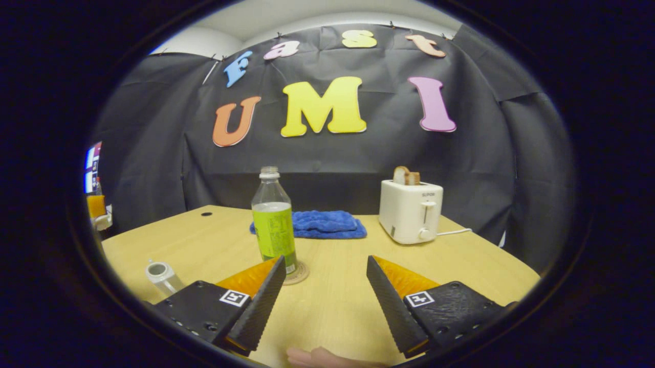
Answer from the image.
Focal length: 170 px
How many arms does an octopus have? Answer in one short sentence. An octopus has eight arms.
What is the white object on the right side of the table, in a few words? A white toaster
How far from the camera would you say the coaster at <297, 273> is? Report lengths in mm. Approximately 256 mm.
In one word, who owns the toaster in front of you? Unknown
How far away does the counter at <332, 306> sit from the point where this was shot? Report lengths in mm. Its depth is about 180 mm.
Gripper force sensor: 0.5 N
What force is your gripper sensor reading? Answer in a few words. 0.5 N
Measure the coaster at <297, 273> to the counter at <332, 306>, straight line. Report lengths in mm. Somewhere around 101 mm.
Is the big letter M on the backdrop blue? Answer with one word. No
